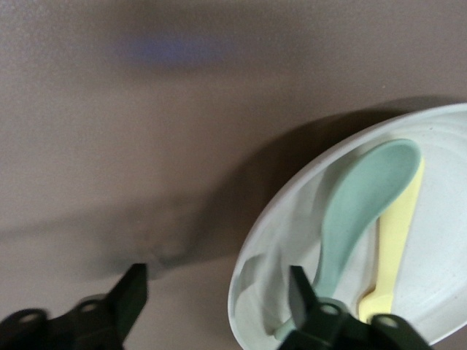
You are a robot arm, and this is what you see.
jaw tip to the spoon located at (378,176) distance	10.6 centimeters
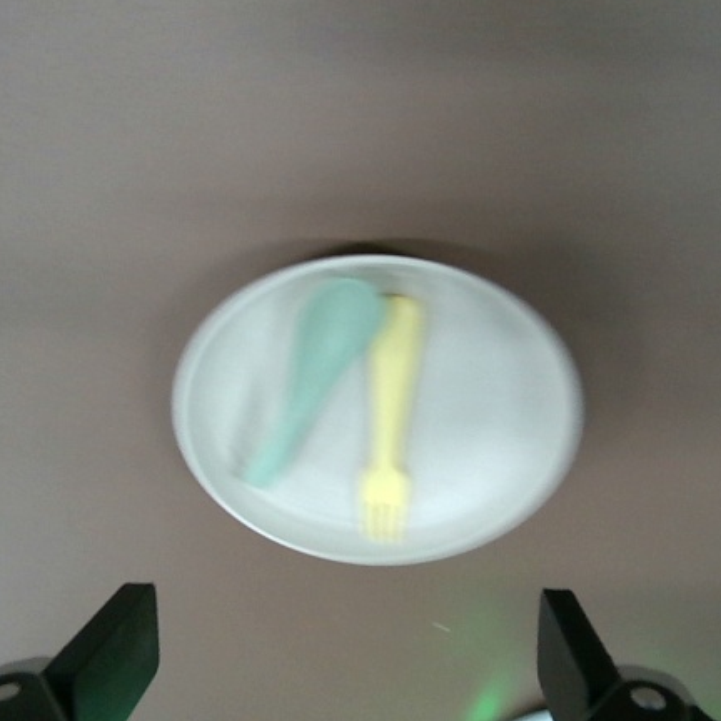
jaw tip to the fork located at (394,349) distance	17.4 centimeters
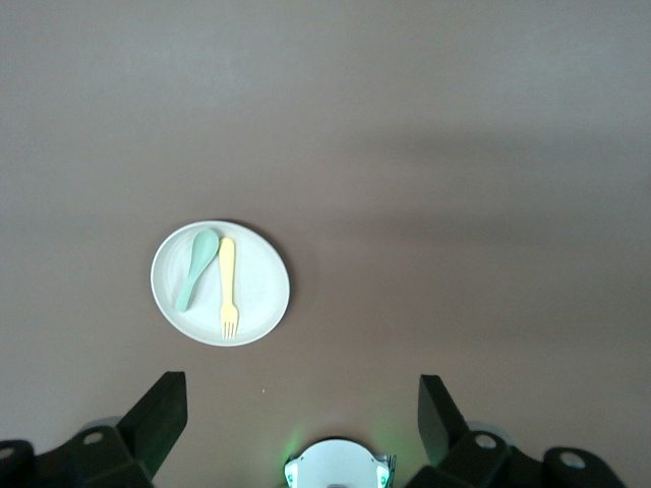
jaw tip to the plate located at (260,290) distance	43.0 centimeters
